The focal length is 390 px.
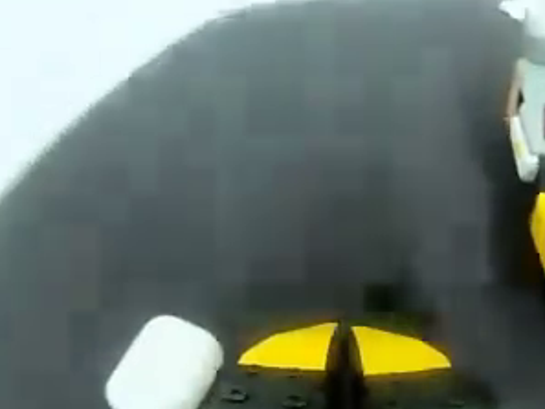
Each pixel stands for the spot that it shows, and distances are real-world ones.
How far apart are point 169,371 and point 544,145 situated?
201 mm

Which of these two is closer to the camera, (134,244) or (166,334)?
(166,334)

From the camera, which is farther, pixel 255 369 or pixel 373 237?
pixel 373 237

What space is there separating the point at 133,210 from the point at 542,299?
0.911 feet

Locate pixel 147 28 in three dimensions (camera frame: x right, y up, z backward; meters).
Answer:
(-0.231, 0.294, -0.607)

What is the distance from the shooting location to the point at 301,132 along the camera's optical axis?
30.2 centimetres

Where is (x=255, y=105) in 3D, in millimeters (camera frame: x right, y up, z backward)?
(-17, 93, -361)

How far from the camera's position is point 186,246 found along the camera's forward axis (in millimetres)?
244

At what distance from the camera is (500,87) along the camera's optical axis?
266 mm

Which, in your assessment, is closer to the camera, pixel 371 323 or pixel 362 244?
pixel 371 323

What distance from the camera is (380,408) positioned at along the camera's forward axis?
76mm

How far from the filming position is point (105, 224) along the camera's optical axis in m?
0.290

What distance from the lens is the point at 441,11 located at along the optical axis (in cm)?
42.8

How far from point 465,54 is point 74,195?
0.406 meters

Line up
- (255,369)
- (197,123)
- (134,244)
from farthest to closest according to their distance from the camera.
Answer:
1. (197,123)
2. (134,244)
3. (255,369)

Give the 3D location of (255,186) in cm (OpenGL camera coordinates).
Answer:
(-1.1, 1.2, -26.9)

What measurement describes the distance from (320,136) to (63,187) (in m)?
0.269

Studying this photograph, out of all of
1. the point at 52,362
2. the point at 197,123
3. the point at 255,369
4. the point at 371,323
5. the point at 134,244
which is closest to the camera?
the point at 255,369

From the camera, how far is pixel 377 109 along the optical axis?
295 mm

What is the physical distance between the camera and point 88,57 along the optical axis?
0.516 meters

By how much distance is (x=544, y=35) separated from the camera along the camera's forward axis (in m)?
0.144

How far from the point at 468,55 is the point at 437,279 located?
257 millimetres

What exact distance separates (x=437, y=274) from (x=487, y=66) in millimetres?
229
